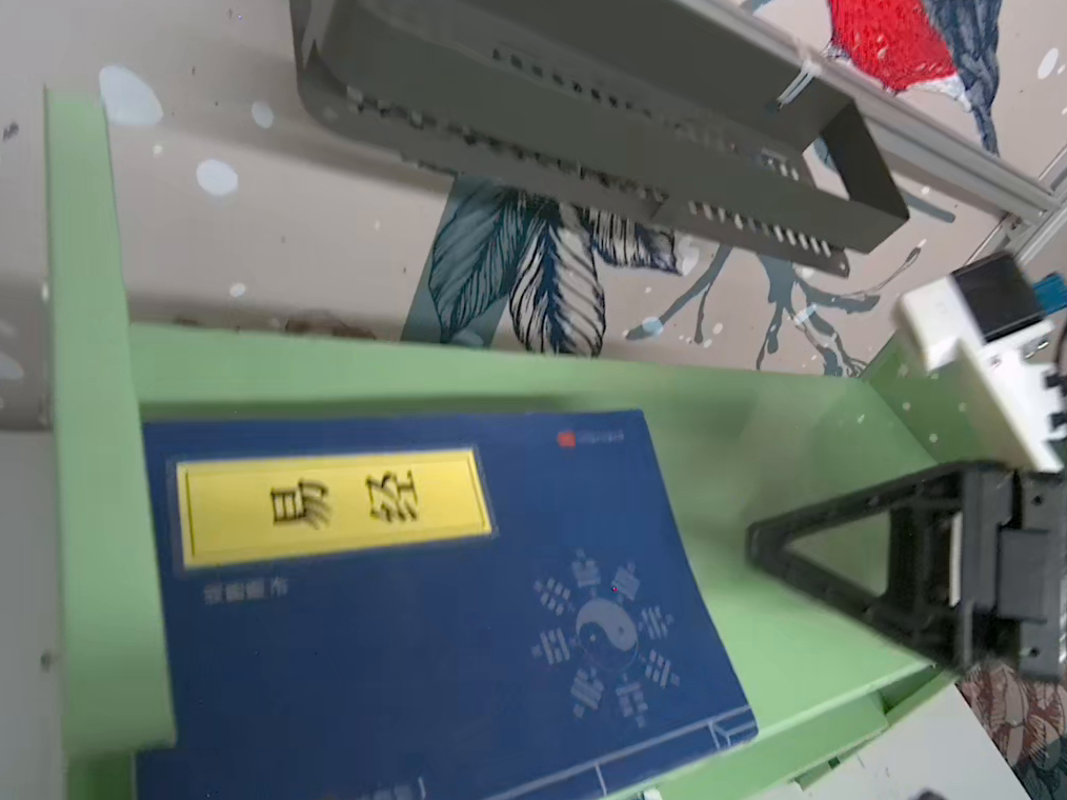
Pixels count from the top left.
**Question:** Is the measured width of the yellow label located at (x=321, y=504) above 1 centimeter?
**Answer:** yep

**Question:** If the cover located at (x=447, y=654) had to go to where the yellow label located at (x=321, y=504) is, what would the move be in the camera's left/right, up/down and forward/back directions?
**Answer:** left 4.1 centimeters, up 4.1 centimeters, forward 0.6 centimeters

